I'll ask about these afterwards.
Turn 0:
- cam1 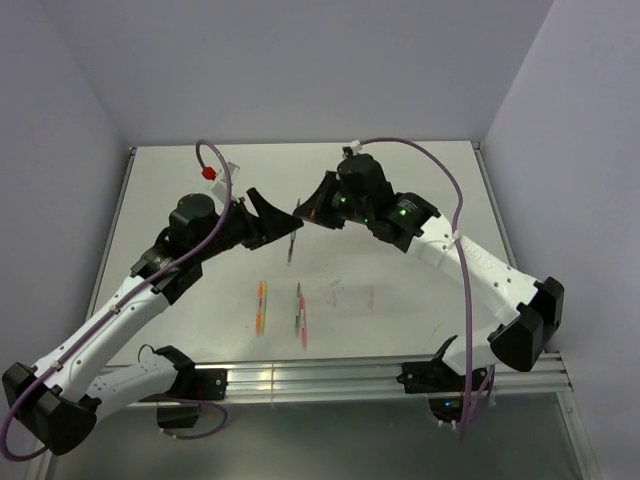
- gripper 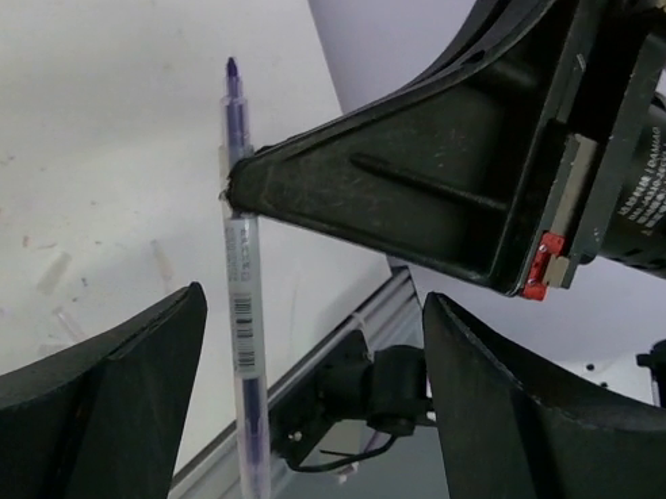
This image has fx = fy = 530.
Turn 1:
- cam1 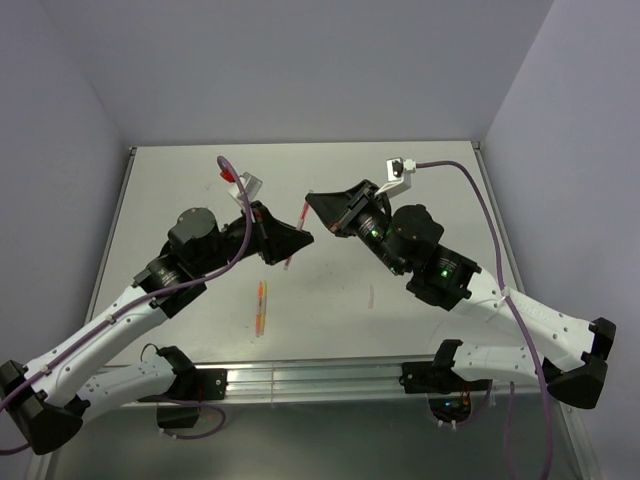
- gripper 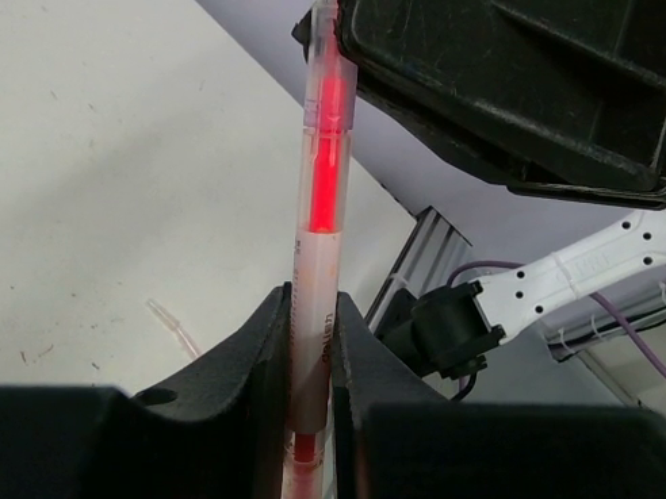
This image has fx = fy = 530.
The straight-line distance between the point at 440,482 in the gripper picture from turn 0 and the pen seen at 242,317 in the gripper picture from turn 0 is 81.6 cm.
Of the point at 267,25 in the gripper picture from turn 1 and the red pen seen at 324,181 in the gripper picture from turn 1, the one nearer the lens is the red pen seen at 324,181 in the gripper picture from turn 1.
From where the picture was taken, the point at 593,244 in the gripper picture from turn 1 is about 47.4 cm away.
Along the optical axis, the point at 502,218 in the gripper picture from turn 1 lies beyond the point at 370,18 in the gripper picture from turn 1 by 69.1 cm.
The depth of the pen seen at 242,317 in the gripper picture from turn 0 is 15.4 cm.
